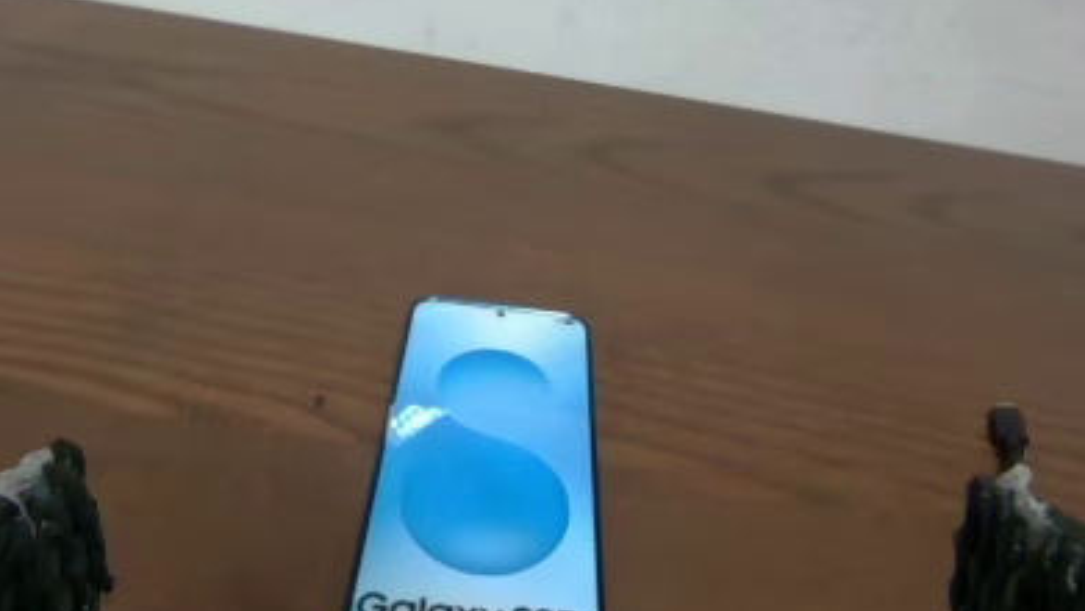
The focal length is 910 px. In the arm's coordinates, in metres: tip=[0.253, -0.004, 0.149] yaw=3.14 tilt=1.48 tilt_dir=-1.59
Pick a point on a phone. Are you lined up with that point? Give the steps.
Phone: pixel (478, 573)
Spot straight below the gripper: below the picture
Error right in the picture ≈ 0.009 m
Error up in the picture ≈ 0.111 m
Picture right, in the arm's axes = (cos(yaw), sin(yaw)) = (cos(3.14), sin(3.14)) = (-1.000, 0.002)
Picture up, in the arm's axes = (-sin(yaw), cos(yaw)) = (-0.002, -1.000)
Move = error right × picture right + error up × picture up = 0.009 × (-1.000, 0.002) + 0.111 × (-0.002, -1.000) = (-0.009, -0.111) m
New position = tip + move = (0.253, -0.004) + (-0.009, -0.111) = (0.244, -0.115) m
Length of the move = √((-0.009)² + (-0.111)²) = 0.111 m
Lined up (within 0.02 m)? 0.111 ≥ 0.02, so no
